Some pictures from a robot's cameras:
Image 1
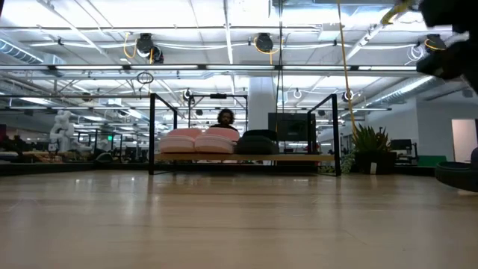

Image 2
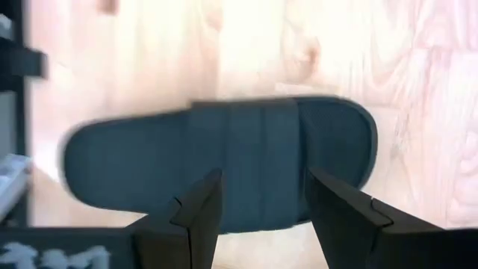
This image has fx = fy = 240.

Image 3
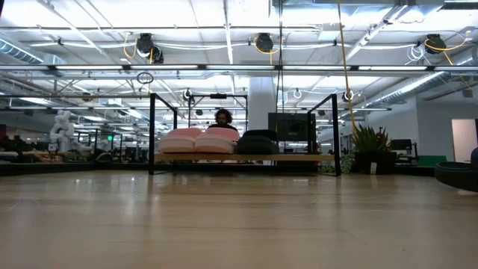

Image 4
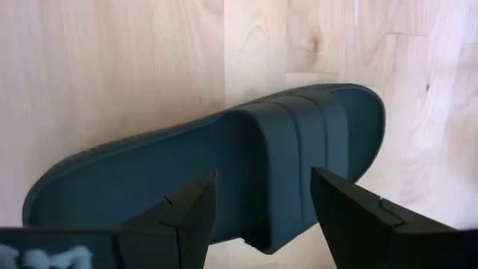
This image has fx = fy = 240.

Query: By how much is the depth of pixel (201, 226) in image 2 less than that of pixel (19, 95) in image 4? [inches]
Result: 3.0 in.
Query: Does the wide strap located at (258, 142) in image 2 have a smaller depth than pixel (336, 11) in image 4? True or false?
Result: True.
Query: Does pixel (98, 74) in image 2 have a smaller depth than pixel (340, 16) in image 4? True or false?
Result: False.
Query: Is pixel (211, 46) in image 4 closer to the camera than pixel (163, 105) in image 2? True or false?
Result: True.
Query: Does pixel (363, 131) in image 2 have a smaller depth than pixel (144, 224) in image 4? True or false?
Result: False.
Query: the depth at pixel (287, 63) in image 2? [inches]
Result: 7.6 in.
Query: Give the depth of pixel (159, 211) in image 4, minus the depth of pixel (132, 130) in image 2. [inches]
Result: -4.9 in.
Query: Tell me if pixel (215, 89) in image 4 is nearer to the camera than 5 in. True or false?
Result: False.
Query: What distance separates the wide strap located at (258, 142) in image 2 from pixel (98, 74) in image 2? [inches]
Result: 7.0 in.
